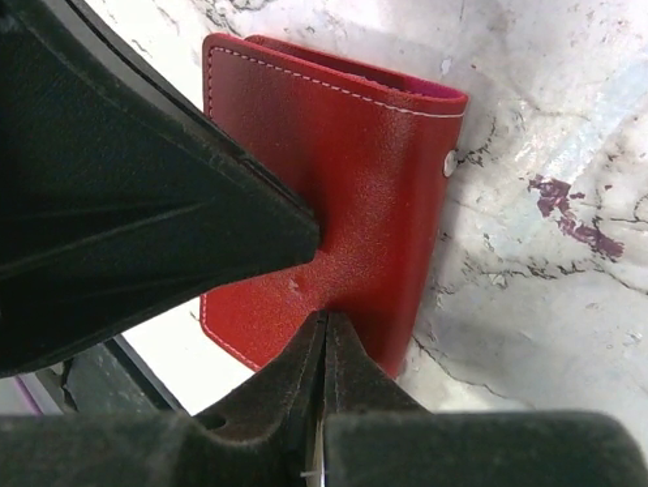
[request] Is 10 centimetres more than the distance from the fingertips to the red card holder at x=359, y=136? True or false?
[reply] True
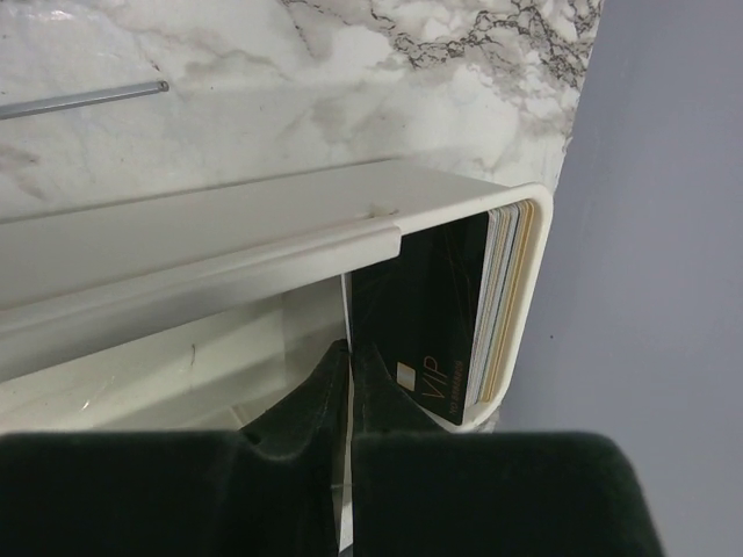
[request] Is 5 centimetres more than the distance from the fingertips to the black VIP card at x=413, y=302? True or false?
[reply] True
